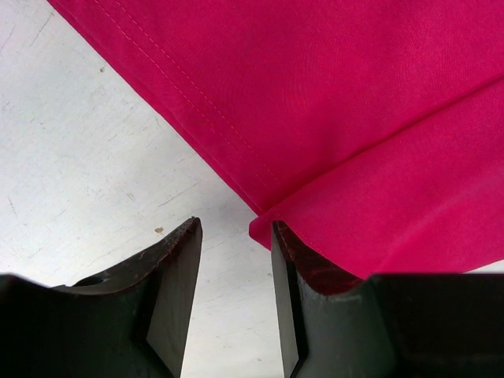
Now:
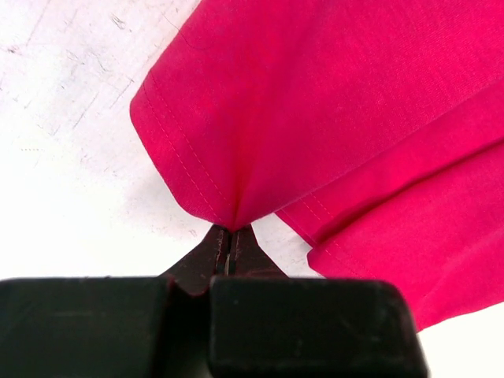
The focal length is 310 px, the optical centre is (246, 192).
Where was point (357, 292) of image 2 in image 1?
on the gripper
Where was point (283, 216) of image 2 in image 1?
[225, 182]
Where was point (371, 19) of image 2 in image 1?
out of view
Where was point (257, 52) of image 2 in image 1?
out of view
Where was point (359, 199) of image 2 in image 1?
[303, 164]
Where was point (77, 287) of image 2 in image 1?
on the gripper
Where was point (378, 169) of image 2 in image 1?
[322, 131]
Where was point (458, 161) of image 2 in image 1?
[405, 125]
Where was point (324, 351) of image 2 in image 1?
on the gripper
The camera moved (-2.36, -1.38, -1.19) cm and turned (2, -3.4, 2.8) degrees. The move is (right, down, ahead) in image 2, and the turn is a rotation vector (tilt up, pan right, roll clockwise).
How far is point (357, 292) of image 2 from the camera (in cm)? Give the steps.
Same point in image 1: it moves with the camera, so can't triangulate
Depth by eye ~ 3.4 cm
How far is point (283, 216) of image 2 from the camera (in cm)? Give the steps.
Same point in image 1: (225, 182)
Lens distortion: small
Without the rotation = (225, 182) rotated by (-2, 3.4, -2.8) degrees = (243, 193)
Parallax in x = 243 - 283 = -40 px
Pixels from centre = 243 - 246 = -3 px
Depth = (focal length * move right - pixels from centre * move ahead) / parallax = (310 * (-2.36) - (-3) * (-1.19)) / (-40) = (-731.6 - 3.57) / (-40) = -735.17 / (-40) = 18.4 cm
